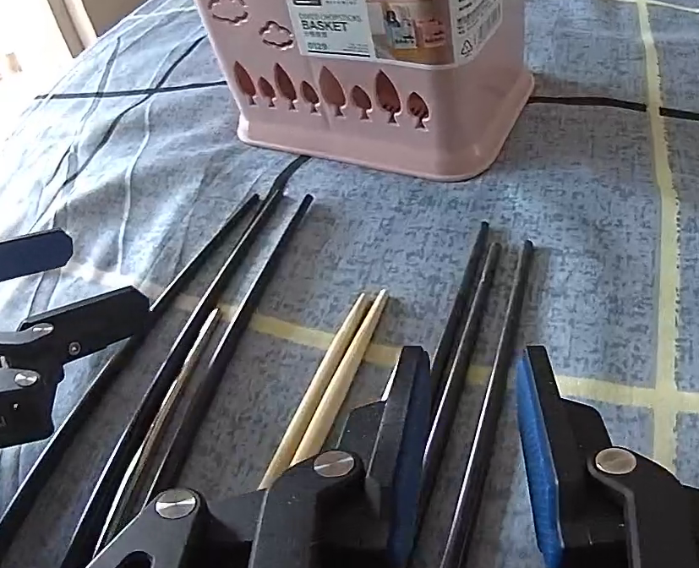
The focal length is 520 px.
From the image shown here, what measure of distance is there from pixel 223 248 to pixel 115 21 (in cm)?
137.3

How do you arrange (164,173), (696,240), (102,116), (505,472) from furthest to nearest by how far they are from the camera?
(102,116) > (164,173) > (696,240) > (505,472)

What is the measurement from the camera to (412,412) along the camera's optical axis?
0.314ft

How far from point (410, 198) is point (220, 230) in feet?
0.276

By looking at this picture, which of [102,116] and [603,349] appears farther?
[102,116]

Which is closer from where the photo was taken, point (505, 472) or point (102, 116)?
point (505, 472)

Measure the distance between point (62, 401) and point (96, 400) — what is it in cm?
2.0

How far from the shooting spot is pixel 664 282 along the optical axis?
0.153 m

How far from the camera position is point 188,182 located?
0.826 ft

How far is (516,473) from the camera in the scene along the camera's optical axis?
13.3cm

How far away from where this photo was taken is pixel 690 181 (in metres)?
0.175

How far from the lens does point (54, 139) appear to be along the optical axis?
13.62 inches

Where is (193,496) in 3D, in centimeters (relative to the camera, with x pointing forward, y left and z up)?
(7.7, 2.6, -3.4)

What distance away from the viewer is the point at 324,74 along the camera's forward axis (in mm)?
209

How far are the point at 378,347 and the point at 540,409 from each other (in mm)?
85

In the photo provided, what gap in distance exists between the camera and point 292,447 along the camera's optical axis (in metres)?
0.156

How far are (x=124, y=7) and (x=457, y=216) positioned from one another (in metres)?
1.446

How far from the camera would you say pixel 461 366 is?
15.7cm

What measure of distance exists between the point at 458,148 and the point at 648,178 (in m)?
0.081

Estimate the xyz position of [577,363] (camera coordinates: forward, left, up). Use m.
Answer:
(0.146, -0.068, -0.025)

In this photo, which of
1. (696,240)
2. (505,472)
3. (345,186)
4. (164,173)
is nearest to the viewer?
(505,472)

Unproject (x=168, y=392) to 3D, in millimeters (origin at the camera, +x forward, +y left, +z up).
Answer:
(181, 68, -40)

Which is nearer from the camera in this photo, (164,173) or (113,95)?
(164,173)
